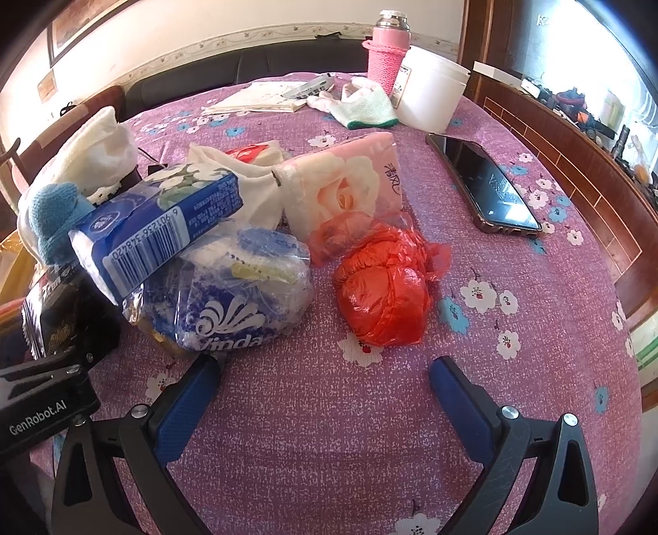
[request] Tell me how far it is between the surface at (499, 174) and the surface at (384, 296).
(a) 16cm (b) 33cm (c) 11cm (d) 23cm
[reply] d
[request] Give the depth of the surface at (473, 358) relative to the camera.
(a) 6cm (b) 11cm
[reply] b
[request] Estimate depth: the surface at (453, 157).
(a) 21cm (b) 42cm (c) 11cm
[reply] a
[request] Give me the range from the camera to the surface at (312, 342).
(a) 12cm (b) 47cm (c) 19cm (d) 30cm
[reply] a
[request] how far away is the surface at (415, 250) from the camera in this shot
(a) 11cm (b) 8cm (c) 16cm
[reply] a
[request] which one closer to camera, the surface at (329, 272) or the surface at (499, 174)?
(a) the surface at (499, 174) (b) the surface at (329, 272)
[reply] b
[request] Could you estimate how far the surface at (384, 296) is from the camera?
(a) 5cm (b) 10cm (c) 2cm (d) 20cm
[reply] b
